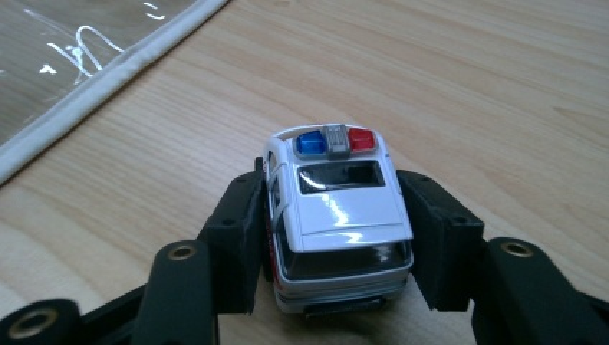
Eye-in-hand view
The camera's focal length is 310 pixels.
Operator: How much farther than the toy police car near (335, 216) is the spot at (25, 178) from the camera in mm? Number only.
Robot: 46
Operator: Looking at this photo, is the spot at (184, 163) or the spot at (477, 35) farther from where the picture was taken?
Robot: spot at (477, 35)
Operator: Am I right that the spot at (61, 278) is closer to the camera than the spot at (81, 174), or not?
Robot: yes
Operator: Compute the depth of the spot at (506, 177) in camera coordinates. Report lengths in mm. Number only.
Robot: 127
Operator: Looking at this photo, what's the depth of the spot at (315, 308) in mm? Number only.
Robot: 77
